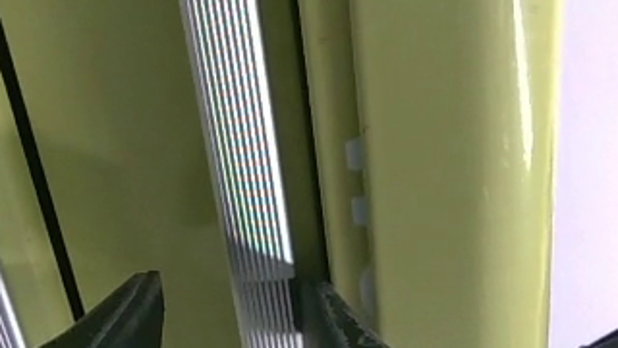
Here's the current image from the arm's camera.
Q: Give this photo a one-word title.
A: Stripes
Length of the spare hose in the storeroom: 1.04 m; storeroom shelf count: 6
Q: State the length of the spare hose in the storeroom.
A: 1.04 m
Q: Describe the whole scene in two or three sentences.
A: A close-up, tilted view shows glossy yellow-green panels with a ribbed, silvery strip running between them. A thin black line crosses the left side, and small pale tabs sit in a gap near the middle. Dark, blurry shapes, probably gripper fingers, poke in at the bottom, and a pale lilac surface fills the right.
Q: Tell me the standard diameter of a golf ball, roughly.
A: About 43 mm
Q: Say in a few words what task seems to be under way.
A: Unclear, possibly reaching toward the panels
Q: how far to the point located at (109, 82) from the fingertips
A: 48 mm.
